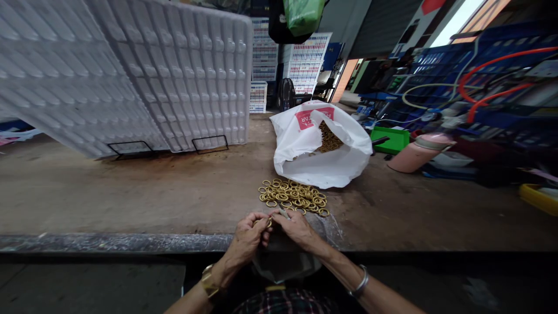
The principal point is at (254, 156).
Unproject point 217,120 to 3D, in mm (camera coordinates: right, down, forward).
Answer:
(-155, -204, 572)

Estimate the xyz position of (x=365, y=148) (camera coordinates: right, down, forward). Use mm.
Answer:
(375, -33, 453)

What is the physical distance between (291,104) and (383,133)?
2.656ft

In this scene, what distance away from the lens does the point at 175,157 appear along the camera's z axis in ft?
2.06

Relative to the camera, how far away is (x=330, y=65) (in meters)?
2.93

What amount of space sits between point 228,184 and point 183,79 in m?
0.47

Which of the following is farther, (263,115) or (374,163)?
(263,115)

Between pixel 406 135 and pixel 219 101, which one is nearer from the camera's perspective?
pixel 219 101

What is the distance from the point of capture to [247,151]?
654 mm

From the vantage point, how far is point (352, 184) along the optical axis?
1.543 feet

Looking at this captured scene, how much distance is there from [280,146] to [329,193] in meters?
0.27

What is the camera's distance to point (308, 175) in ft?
1.62

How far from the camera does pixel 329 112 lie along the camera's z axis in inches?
21.45

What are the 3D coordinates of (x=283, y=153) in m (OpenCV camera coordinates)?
(0.104, -0.014, 0.483)

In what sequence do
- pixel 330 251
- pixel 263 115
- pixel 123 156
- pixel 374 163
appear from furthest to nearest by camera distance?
1. pixel 263 115
2. pixel 123 156
3. pixel 374 163
4. pixel 330 251

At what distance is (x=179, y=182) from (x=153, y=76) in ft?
1.44

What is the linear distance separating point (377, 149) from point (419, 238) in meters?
0.49

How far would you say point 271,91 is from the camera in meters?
3.36

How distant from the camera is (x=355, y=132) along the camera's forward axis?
1.561 feet

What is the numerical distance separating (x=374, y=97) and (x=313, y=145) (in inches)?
25.44

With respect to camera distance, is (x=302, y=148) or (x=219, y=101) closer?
(x=302, y=148)

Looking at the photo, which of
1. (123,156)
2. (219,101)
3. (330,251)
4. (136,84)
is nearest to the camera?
(330,251)

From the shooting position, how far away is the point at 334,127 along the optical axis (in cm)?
43.8
